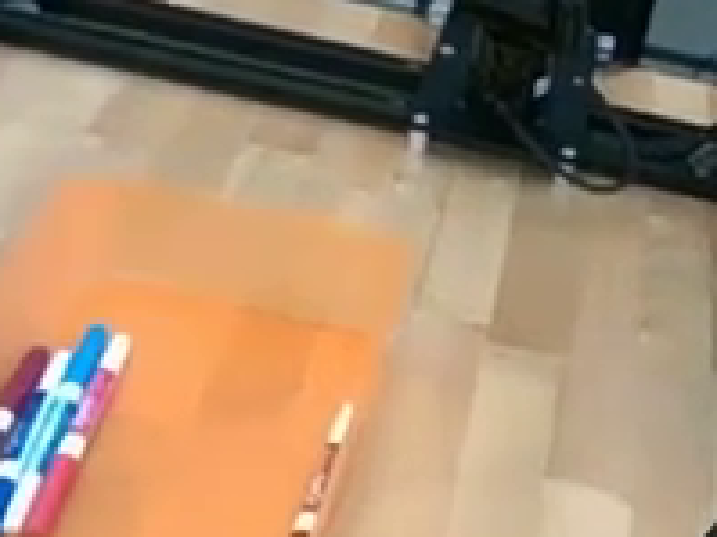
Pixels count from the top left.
Query: Measure the straight-line distance from the spot at column 437, row 445 to the spot at column 12, row 463. (in cm) Number only.
Result: 20.1
Query: How much distance separates the camera from the spot at column 571, row 373 in cm? Number only.
Result: 67.5
Query: Which is nearer in depth, the spot at column 77, row 437 or the spot at column 711, row 322?
Result: spot at column 77, row 437
Query: Is the spot at column 207, row 102 more in the foreground than the spot at column 437, row 445?
Result: No.
Query: Calculate the distance from the spot at column 77, row 437 to the spot at column 142, row 527. (in cm) Number only.
Result: 5.7
Query: How long would a straight line from the spot at column 207, row 102 to the spot at column 711, row 322 be in cm? Number only.
Result: 38.2
Query: I'd like the distance from the camera to the spot at column 12, row 463. (in cm) Number only.
Result: 57.9
